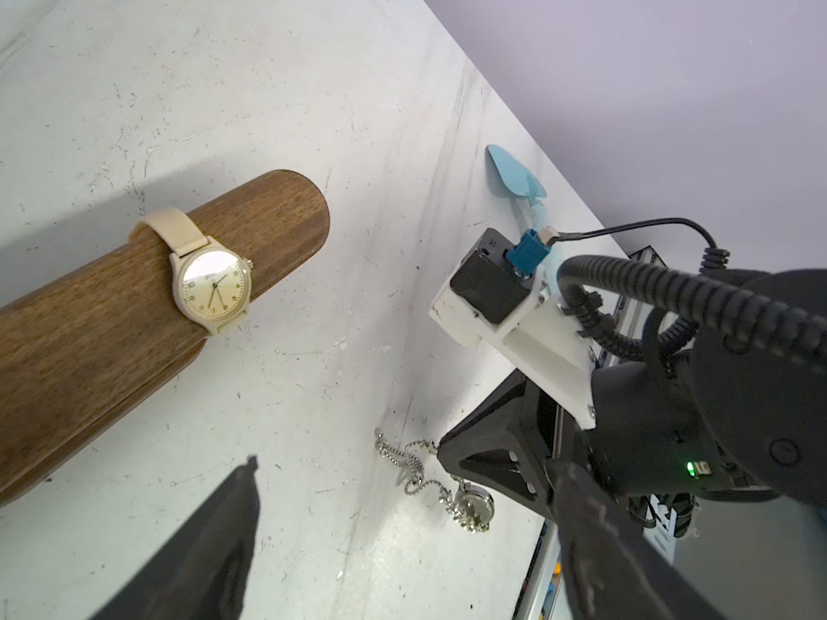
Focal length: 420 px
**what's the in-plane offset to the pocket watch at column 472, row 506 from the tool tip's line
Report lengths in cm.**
4.0 cm right and 18.4 cm down

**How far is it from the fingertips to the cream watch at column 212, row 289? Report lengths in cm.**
13.0 cm

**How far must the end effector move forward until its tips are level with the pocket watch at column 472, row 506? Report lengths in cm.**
11.8 cm

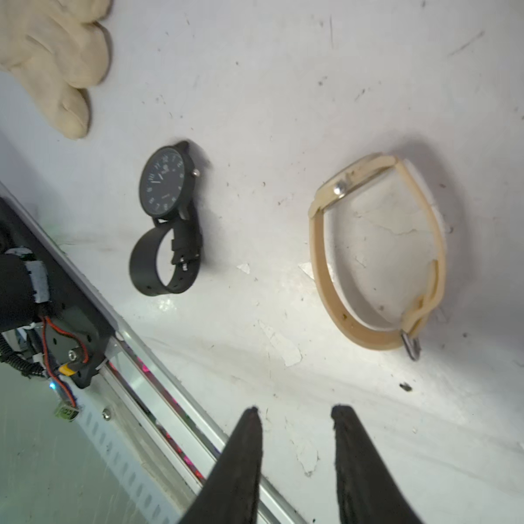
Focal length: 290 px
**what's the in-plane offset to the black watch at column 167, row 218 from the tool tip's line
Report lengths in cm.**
7.4 cm left and 3.0 cm up

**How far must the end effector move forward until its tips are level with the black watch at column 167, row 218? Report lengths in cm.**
9.7 cm

